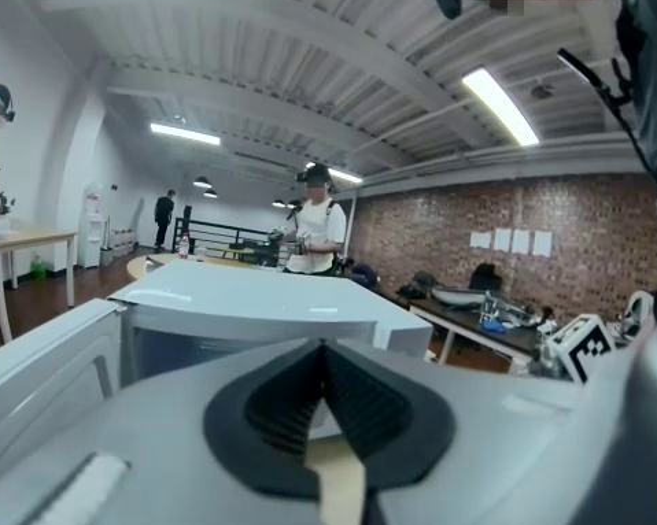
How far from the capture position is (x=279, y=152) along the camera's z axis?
4110 mm

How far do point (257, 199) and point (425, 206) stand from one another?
374.8 centimetres

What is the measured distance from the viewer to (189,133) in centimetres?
240.2

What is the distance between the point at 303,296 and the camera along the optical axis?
0.360m

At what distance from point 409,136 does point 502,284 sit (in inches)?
100.68

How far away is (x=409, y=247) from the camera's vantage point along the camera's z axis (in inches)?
148.77

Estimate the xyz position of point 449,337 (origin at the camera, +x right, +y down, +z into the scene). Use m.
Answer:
(1.149, 0.736, 1.811)

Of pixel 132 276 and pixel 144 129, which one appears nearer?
pixel 132 276

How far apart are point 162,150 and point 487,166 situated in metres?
6.342

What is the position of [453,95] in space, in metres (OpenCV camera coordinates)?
(1.431, -1.823, 1.696)

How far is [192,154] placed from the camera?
12.460 feet

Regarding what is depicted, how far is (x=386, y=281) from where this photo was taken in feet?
13.856

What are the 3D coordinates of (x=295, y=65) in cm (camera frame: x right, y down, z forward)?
(-33.3, -211.7, 164.3)

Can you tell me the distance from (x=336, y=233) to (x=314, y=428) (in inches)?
51.82

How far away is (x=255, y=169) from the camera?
14.874ft

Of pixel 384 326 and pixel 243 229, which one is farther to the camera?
pixel 243 229

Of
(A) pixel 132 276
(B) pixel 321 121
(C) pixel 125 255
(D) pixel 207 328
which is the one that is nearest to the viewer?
(D) pixel 207 328

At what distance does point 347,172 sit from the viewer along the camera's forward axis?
12.184 feet

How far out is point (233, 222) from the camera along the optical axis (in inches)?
184.57

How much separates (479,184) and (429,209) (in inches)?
37.60

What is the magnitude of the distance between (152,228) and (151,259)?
4579 mm

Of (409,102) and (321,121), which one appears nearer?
(409,102)

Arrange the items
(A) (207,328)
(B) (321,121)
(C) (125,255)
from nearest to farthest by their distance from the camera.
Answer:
(A) (207,328) → (B) (321,121) → (C) (125,255)
